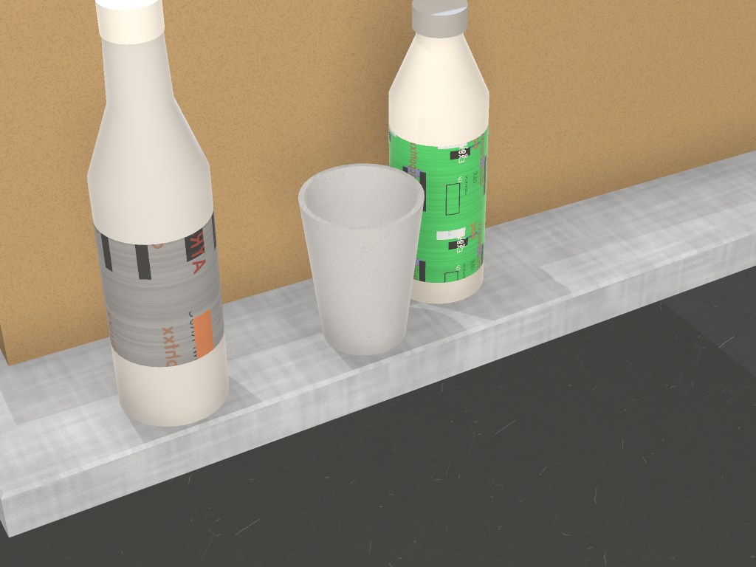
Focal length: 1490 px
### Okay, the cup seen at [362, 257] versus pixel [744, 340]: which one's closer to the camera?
the cup seen at [362, 257]

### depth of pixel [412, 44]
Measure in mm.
808 millimetres

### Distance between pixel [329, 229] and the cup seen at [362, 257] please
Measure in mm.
24 millimetres

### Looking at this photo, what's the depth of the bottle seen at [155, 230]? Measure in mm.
716 millimetres

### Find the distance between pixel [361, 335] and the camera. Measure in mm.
824 millimetres

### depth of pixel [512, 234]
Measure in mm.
935 millimetres

